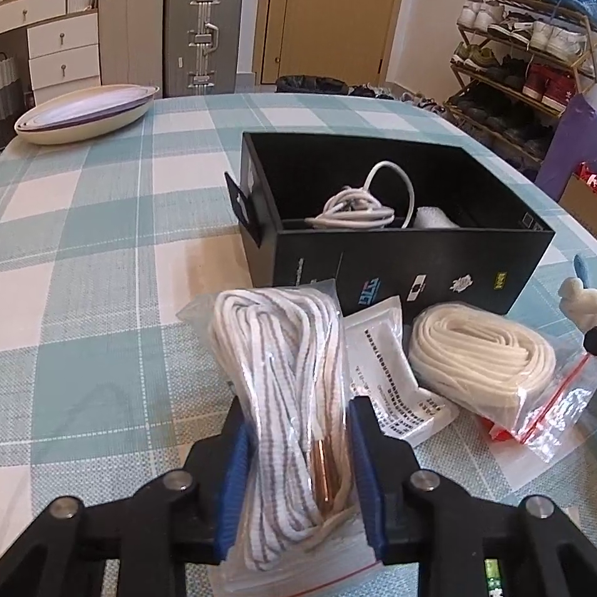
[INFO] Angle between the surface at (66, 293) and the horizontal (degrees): 0°
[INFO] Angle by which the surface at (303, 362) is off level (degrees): 11°
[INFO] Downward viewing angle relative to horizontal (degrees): 45°
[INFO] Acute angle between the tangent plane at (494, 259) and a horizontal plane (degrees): 89°
